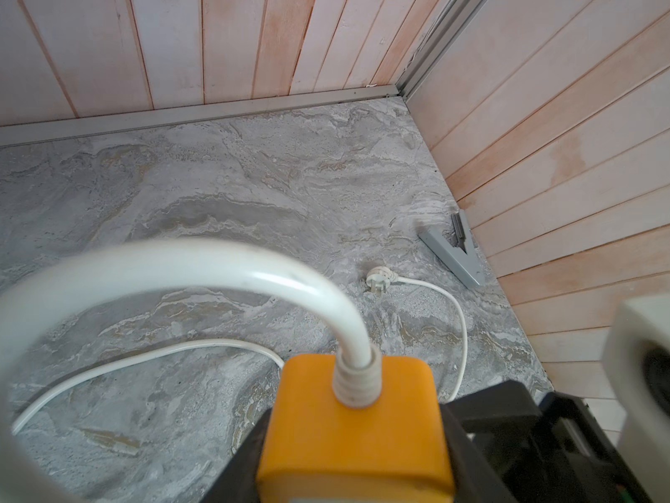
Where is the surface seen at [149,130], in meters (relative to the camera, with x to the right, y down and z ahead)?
(-0.218, -0.133, 0.352)

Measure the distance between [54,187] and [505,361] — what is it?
0.651m

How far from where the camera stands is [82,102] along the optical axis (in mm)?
314

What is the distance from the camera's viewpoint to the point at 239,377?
1.018ft

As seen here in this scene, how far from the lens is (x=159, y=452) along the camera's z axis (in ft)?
0.874

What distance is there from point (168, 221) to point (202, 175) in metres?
0.069

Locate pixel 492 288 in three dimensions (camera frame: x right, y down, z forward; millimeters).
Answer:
(302, 67, 518)

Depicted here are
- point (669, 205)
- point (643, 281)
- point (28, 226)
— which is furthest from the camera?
point (643, 281)

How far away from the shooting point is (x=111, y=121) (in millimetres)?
340

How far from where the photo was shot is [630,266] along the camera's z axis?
423 mm

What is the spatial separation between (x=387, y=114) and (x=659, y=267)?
498 millimetres

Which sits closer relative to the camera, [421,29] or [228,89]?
[228,89]

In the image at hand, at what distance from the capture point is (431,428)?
0.227 feet

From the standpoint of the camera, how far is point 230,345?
0.315m

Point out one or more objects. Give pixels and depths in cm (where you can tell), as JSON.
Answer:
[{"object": "white plug", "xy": [379, 277], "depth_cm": 39.1}, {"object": "grey V-shaped clip", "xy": [452, 255], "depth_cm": 46.4}, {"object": "marble worktop", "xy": [228, 174], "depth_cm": 37.3}, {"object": "white cord", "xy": [177, 261]}, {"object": "orange power strip", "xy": [355, 439]}]

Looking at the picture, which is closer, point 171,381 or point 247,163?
point 171,381

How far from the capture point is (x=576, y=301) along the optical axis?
0.498 meters

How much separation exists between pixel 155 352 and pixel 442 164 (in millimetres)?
580
